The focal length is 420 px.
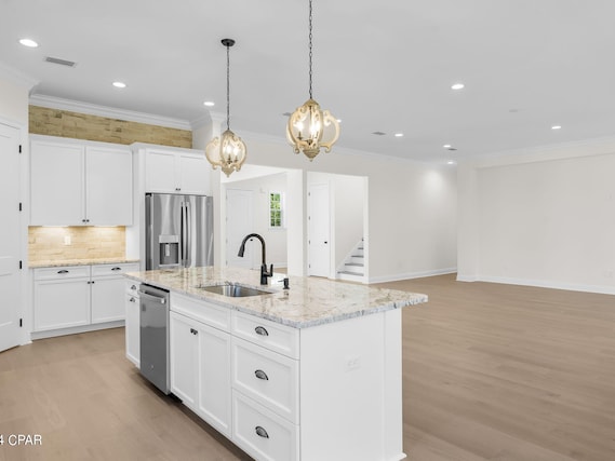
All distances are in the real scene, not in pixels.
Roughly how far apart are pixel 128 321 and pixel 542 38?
4.50 meters

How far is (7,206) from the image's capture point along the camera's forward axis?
14.5 feet

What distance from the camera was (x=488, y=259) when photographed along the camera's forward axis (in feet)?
31.4

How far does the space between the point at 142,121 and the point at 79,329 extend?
2989 millimetres

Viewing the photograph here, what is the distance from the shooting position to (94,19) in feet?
10.9

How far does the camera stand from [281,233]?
1239 centimetres

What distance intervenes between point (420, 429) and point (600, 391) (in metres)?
1.67

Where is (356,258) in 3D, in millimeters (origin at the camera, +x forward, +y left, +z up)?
(10289, -1203, -694)

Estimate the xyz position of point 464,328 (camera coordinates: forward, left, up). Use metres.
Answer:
(5.31, -2.00, -1.26)

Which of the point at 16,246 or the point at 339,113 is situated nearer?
the point at 16,246

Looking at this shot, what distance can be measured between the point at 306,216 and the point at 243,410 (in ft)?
18.9

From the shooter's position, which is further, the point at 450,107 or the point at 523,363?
the point at 450,107

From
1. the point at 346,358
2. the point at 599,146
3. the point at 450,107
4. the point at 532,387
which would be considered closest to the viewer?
the point at 346,358

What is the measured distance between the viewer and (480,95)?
17.1ft

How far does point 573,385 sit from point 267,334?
2806 millimetres

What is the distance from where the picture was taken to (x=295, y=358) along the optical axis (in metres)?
1.94

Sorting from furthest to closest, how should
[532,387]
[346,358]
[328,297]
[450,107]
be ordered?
[450,107] → [532,387] → [328,297] → [346,358]

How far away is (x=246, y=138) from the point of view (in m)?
7.00

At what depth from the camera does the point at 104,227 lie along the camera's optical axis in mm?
5780

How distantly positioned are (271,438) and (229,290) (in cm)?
135

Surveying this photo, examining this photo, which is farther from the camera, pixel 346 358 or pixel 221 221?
pixel 221 221

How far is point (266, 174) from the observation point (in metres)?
9.69

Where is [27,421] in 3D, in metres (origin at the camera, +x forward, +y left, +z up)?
(2.86, 1.91, -1.31)
